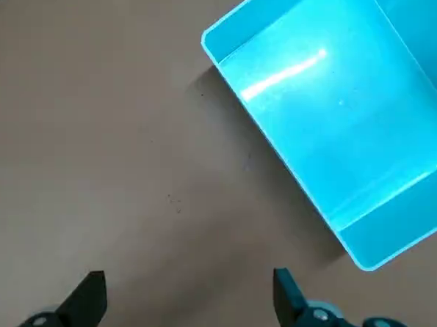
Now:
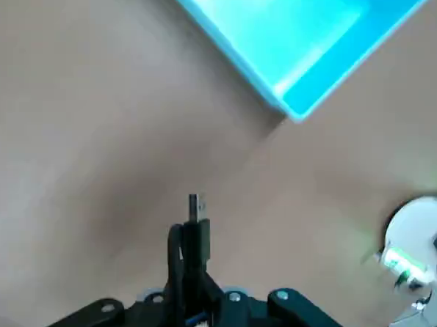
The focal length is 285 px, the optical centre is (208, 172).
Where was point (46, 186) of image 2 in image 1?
[85, 265]
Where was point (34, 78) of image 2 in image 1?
[102, 163]
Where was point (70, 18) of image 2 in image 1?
[146, 117]
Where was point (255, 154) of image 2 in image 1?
[310, 282]
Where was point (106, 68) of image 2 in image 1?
[168, 165]
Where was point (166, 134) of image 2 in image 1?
[213, 240]
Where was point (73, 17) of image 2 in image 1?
[149, 116]
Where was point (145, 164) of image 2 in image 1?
[185, 266]
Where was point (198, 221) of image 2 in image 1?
moved
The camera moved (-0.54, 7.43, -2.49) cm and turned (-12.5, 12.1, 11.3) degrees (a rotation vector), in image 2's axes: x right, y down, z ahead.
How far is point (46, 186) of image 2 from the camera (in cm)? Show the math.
In image 1: (85, 265)
Lens distortion: small
Corrected for the turn = (85, 265) rotated by (12.5, -12.1, -11.3) degrees = (32, 236)
Parallax in y = 236 − 186 = 50 px
Pixels from centre = 236 − 172 = 64 px
Depth = (focal length × move down − pixels from centre × move ahead) / parallax = (285 × 7.43 − 64 × (-2.49)) / 50 = (2117.55 − (-159.36)) / 50 = 2276.91 / 50 = 45.5 cm
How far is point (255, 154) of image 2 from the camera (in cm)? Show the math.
In image 1: (310, 282)
Lens distortion: small
Corrected for the turn = (310, 282) rotated by (12.5, -12.1, -11.3) degrees = (254, 198)
Parallax in y = 198 − 154 = 44 px
Pixels from centre = 198 − 172 = 26 px
Depth = (focal length × move down − pixels from centre × move ahead) / parallax = (285 × 7.43 − 26 × (-2.49)) / 44 = (2117.55 − (-64.74)) / 44 = 2182.29 / 44 = 49.6 cm
